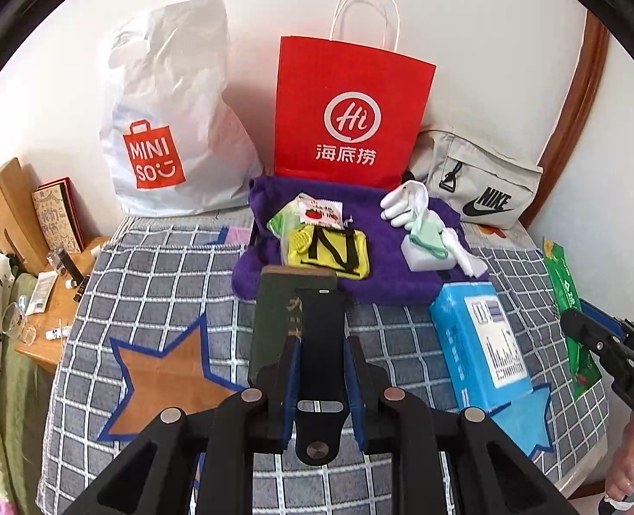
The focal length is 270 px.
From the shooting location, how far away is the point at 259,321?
0.23 m

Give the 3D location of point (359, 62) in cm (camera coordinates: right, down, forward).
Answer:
(5.6, -27.2, 29.3)

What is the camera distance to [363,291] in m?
0.30

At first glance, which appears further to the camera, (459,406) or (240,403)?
(459,406)

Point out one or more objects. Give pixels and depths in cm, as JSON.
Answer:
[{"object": "white plastic bag", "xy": [169, 119], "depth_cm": 24.8}, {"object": "black watch strap", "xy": [321, 318], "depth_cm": 12.9}, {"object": "red paper bag", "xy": [351, 114], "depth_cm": 35.4}, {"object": "grey Nike bag", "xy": [481, 183], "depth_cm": 42.6}, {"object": "dark green box", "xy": [277, 322], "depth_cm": 22.8}, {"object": "yellow pouch", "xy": [334, 253], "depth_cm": 33.0}]

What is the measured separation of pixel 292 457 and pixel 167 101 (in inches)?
15.65

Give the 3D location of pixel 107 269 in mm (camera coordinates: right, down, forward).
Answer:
(-300, 11, 296)

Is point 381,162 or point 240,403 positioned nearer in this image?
point 240,403

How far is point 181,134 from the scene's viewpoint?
0.875 feet

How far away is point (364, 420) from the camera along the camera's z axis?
66mm

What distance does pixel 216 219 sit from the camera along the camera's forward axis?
0.40 m

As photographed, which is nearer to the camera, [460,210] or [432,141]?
[432,141]

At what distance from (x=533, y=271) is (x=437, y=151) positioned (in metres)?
0.32

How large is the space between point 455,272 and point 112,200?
30.05 inches

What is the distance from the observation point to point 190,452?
0.06m

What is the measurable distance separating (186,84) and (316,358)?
0.31 metres

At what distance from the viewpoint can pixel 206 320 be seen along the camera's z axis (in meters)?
0.28

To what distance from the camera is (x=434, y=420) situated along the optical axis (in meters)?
0.06
